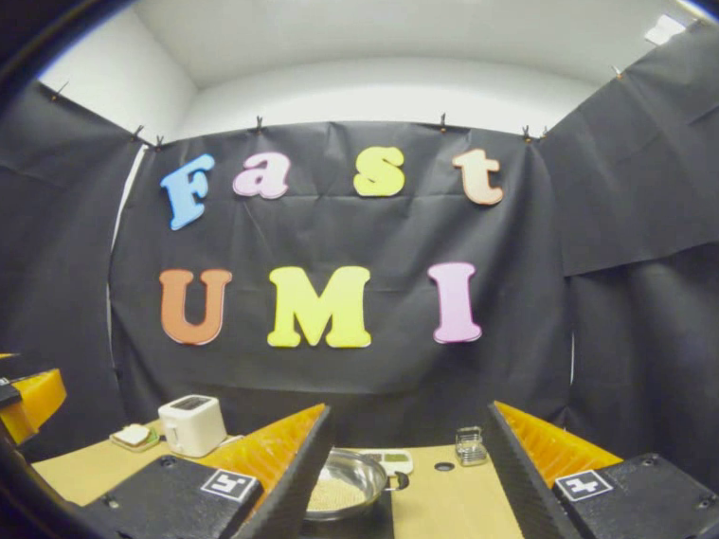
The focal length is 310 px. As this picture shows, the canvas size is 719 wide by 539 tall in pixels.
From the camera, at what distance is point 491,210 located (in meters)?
1.069

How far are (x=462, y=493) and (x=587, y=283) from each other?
0.833 metres

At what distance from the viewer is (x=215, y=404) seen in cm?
77.9

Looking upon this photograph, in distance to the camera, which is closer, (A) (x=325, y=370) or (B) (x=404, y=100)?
(A) (x=325, y=370)

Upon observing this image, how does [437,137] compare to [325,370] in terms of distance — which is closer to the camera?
[325,370]

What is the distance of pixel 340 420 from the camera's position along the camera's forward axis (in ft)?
2.939

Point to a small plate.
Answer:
(133,437)

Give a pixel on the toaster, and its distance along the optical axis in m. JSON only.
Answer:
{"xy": [191, 423], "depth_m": 0.626}

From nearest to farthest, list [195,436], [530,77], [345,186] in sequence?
[195,436]
[345,186]
[530,77]

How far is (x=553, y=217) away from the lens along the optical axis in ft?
3.320

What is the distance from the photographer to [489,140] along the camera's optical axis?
3.924 feet

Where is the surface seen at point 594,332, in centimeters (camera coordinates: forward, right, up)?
(74.4, 75.5, -22.4)

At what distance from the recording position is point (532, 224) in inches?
40.22

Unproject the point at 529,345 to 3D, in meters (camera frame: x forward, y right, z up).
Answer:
(0.897, 0.581, -0.294)

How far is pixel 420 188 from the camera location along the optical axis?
1.140m

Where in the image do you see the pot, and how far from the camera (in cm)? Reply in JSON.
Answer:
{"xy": [343, 485], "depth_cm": 48.7}

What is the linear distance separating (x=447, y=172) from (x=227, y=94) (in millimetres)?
1983

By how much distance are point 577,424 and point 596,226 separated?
799 mm

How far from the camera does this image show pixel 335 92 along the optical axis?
165.1cm

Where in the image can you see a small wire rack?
(471, 445)

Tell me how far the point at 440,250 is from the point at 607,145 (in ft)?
2.540
